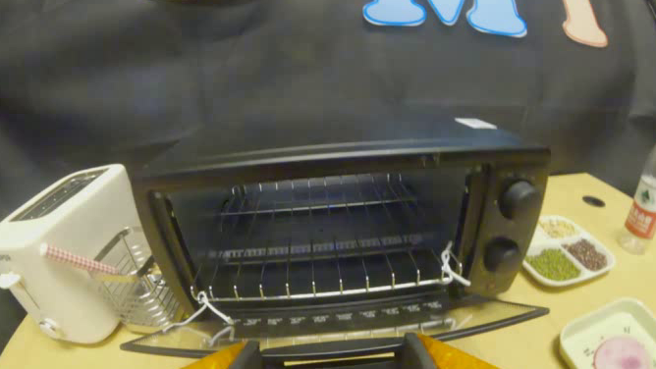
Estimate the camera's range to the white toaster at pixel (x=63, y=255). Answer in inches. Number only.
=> 8.3
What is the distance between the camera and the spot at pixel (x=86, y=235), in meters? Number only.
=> 0.263
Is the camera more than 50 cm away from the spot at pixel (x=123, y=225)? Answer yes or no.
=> No
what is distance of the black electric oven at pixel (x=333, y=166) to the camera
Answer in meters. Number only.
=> 0.211
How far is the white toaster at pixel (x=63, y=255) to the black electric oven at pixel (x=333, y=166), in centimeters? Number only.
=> 26.9
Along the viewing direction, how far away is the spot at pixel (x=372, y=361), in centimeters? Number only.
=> 13.8
